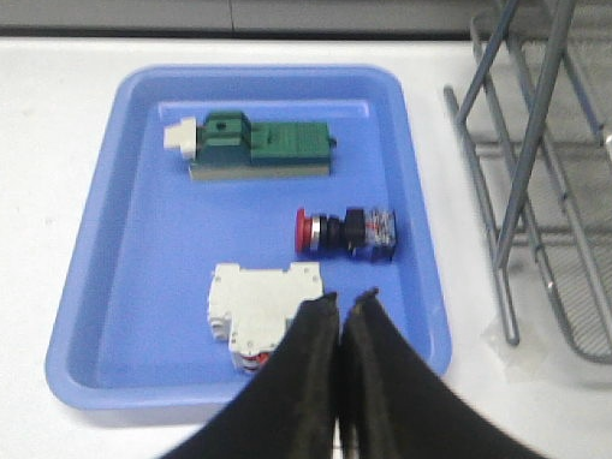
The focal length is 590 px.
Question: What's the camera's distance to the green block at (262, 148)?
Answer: 0.49m

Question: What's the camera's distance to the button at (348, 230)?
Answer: 0.44m

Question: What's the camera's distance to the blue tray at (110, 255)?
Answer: 0.45m

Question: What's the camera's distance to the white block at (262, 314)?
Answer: 0.39m

